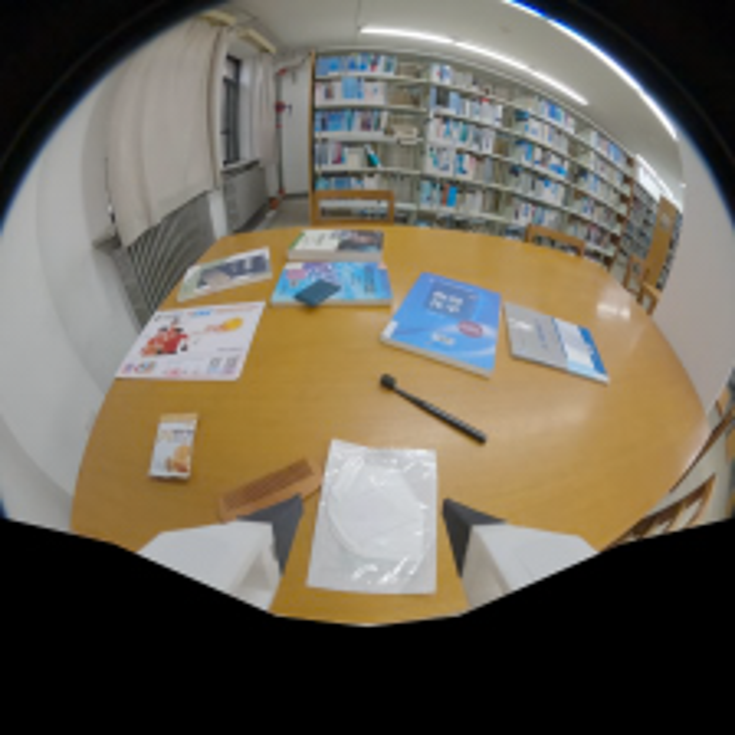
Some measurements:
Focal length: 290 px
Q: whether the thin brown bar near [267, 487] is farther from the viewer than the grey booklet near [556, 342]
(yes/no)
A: no
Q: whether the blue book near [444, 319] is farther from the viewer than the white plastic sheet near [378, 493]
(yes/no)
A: yes
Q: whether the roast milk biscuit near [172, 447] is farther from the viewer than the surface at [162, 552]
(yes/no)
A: yes
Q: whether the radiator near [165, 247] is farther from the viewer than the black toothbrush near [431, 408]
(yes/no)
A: yes
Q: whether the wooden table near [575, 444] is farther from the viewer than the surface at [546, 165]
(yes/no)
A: no
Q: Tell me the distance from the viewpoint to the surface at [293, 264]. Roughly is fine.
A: about 69 centimetres
